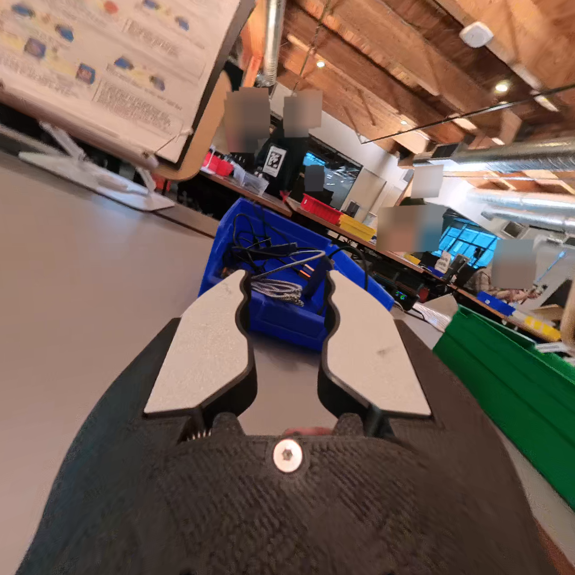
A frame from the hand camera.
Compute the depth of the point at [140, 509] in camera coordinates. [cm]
Approximately 4.3 centimeters

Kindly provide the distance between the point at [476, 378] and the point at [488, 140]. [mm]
Approximately 6195 millimeters

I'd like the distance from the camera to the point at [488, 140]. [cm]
Approximately 456.0 centimeters

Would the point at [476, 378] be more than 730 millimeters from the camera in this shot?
No

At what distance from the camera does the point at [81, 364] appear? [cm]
Approximately 16.1 centimeters

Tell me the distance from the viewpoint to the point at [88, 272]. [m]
Approximately 0.243 meters

